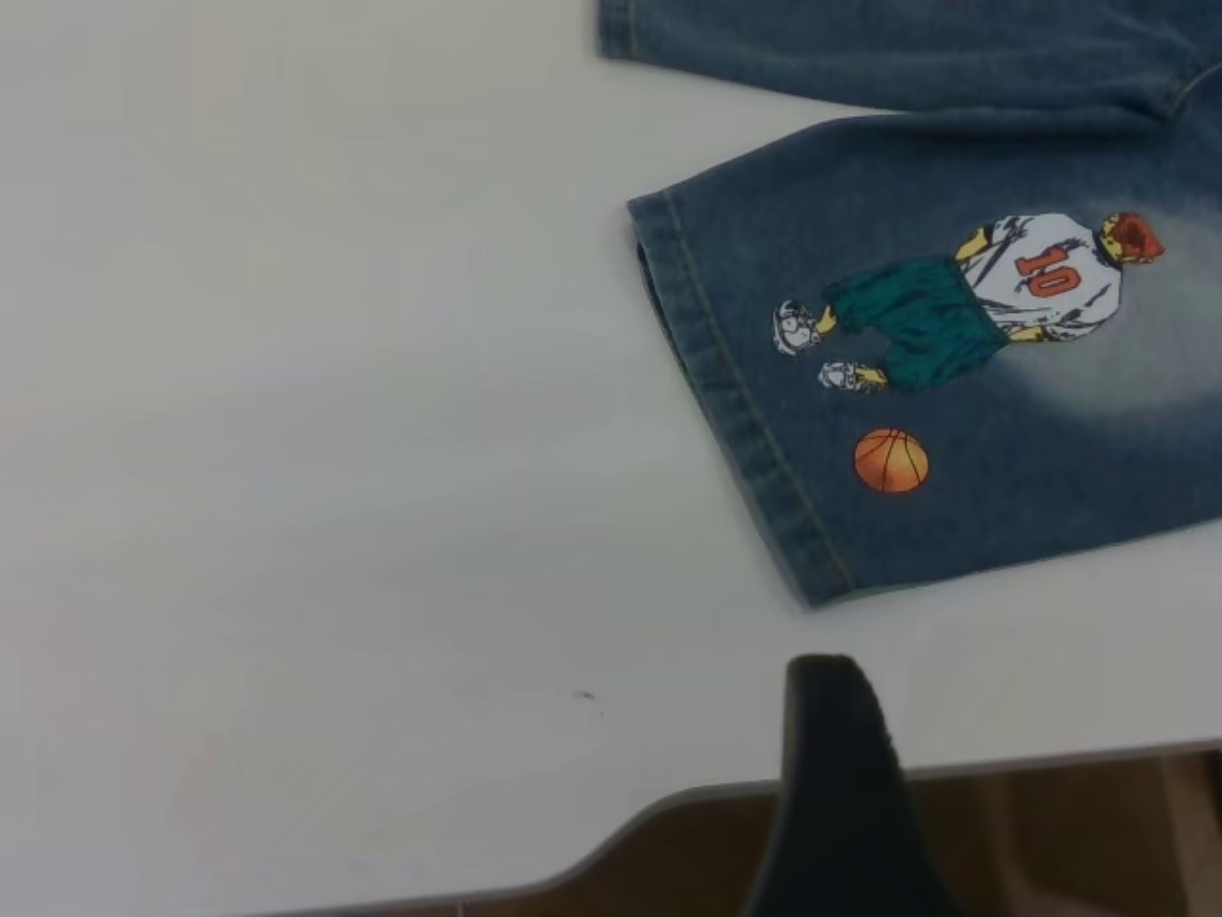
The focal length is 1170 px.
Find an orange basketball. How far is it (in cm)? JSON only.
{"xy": [892, 463], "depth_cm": 39.9}
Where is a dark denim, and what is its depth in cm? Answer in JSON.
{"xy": [1054, 163], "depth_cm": 46.3}
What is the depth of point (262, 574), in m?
0.400
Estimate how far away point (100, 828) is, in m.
0.360
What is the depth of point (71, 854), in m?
0.357
